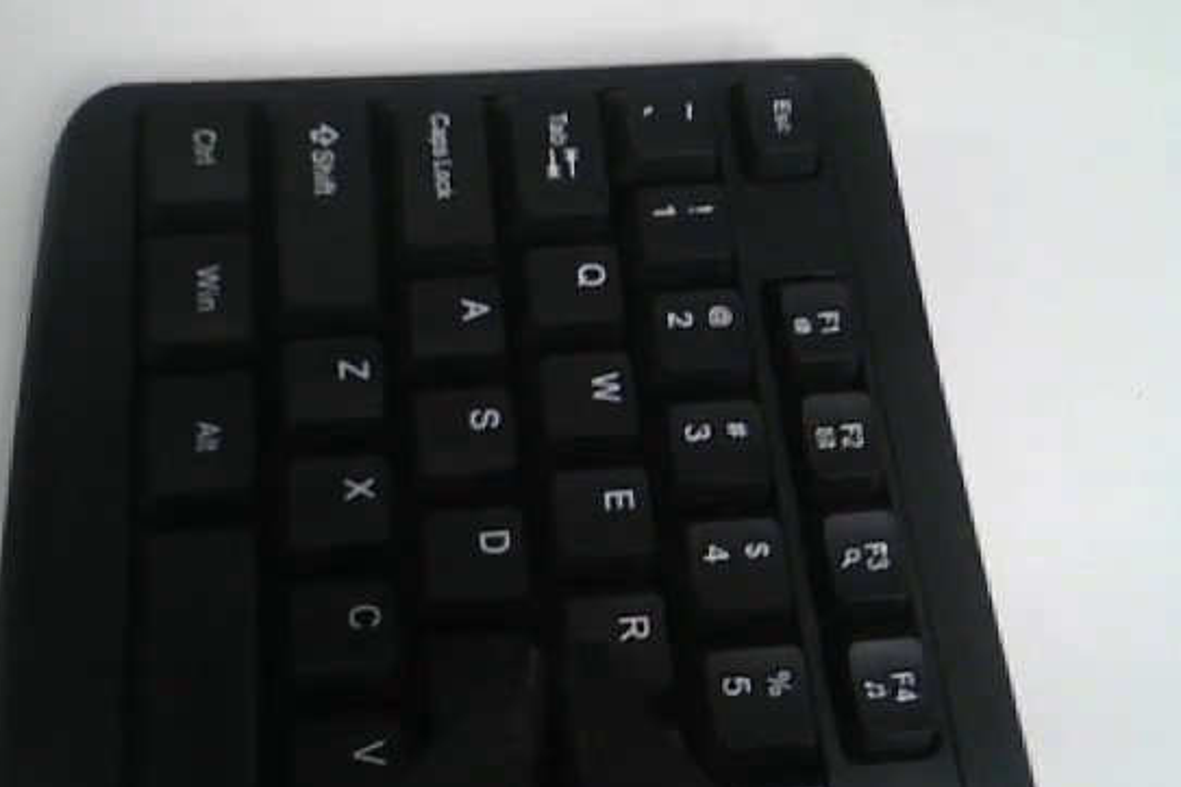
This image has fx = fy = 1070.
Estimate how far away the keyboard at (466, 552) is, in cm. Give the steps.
Actual span ≈ 14.3 cm
Edges: (4, 553), (974, 551)
Span in pixels = √((974 - 4)² + (553 - 551)²) = 970 px
Depth = focal length · actual span / span in pixels = 1070 · 14.3 / 970 = 15.8 cm
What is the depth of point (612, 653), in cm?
15.0
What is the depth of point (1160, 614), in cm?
18.5
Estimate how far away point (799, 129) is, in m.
0.179
